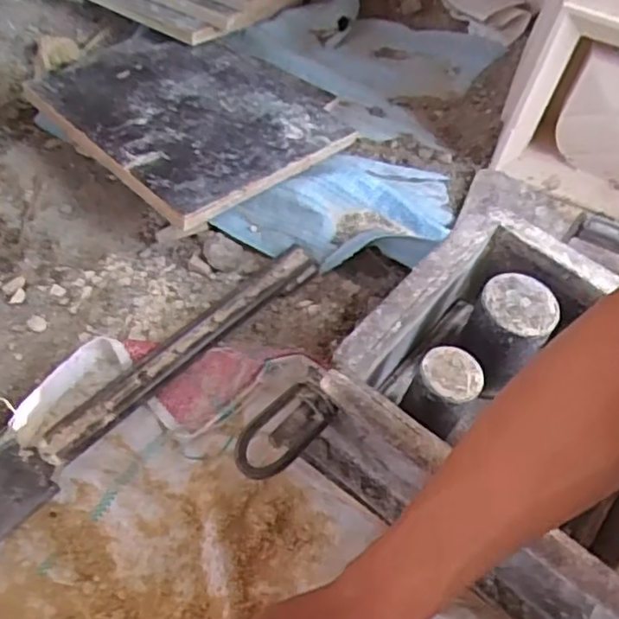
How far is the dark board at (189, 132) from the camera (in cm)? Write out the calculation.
Opposite edges: (24, 86), (356, 139)
True span: about 36.2 cm
Span in the image = sqrt((356 - 24)^2 + (139 - 86)^2) = 336 px
Focal length: about 650 px
Distance from the camera = focal length * true span / span in the image = 650 * 36.2 / 336 = 70.0 cm
